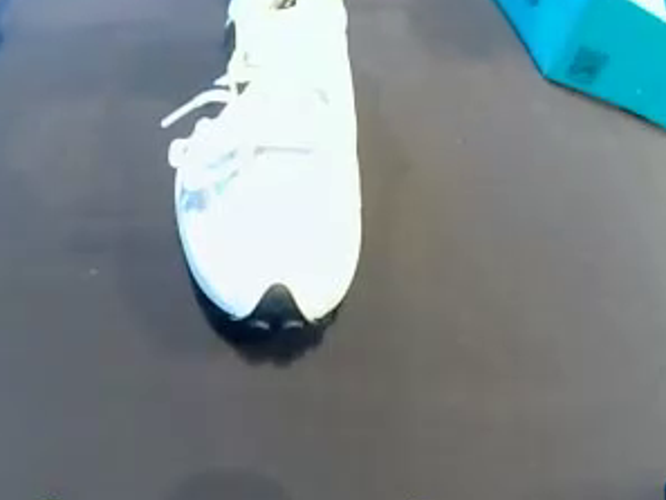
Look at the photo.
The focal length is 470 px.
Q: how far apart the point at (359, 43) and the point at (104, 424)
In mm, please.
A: 390 mm
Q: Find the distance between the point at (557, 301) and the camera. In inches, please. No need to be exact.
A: 12 in
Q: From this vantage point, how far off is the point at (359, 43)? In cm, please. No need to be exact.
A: 43 cm
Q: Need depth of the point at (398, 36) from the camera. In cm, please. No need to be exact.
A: 45 cm
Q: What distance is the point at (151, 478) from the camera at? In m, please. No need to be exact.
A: 0.20 m
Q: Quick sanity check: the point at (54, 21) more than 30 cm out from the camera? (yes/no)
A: Yes
